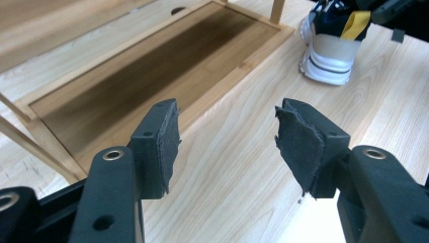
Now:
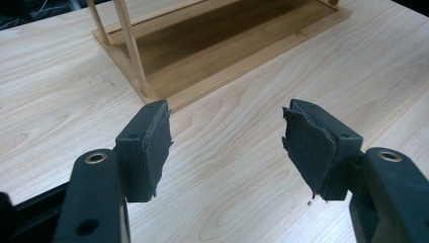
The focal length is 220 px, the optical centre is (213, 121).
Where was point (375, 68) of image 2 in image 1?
[326, 90]
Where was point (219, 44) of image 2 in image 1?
[157, 94]
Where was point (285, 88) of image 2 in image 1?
[235, 135]
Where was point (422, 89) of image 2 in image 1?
[374, 107]
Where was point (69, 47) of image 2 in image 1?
out of view
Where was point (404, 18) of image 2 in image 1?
hidden
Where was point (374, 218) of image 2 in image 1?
on the gripper
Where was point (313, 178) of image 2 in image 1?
on the gripper
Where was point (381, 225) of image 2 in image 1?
on the gripper
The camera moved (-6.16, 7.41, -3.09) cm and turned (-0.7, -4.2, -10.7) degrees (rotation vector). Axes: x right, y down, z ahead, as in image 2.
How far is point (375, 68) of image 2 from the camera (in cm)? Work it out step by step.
Match in image 1: (326, 90)
Lens distortion: small
Corrected for the turn = (326, 90) rotated by (0.7, 4.2, 10.7) degrees = (352, 110)
Parallax in y = 110 - 68 = 42 px
Pixels from centre = 110 - 121 = -11 px
Depth = (focal length * move down - pixels from centre * move ahead) / parallax = (220 * 7.41 - (-11) * (-3.09)) / 42 = (1630.2 - 33.99) / 42 = 1596.21 / 42 = 38.0 cm
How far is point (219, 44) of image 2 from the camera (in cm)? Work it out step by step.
Match in image 1: (157, 94)
Lens distortion: small
Corrected for the turn = (157, 94) rotated by (0.7, 4.2, 10.7) degrees = (180, 83)
Parallax in x = 180 - 219 = -39 px
Pixels from centre = 180 - 213 = -33 px
Depth = (focal length * move right - pixels from centre * move ahead) / parallax = (220 * (-6.16) - (-33) * (-3.09)) / (-39) = (-1355.2 - 101.97) / (-39) = -1457.17 / (-39) = 37.4 cm
